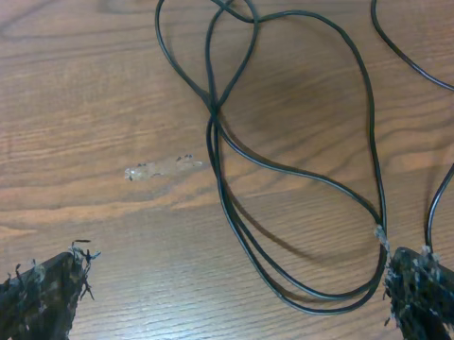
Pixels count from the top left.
> Find the left/right offset of the small whitish scuff at column 172, row 165 relative to the tips of the gripper.
5.9cm left
> How far forward along the gripper's pointing direction does the small whitish scuff at column 172, row 165 sit relative to the gripper's fingertips?
22.3cm
